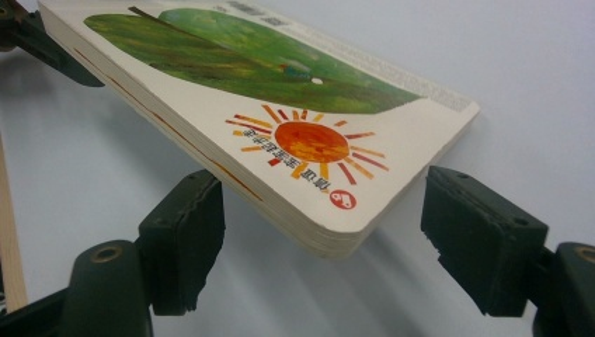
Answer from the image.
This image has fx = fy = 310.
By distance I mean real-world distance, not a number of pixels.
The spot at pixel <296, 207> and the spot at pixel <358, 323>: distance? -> Roughly 2.5 inches in a straight line.
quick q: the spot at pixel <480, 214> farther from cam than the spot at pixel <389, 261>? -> No.
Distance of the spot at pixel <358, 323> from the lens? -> It's about 4.5 inches away.
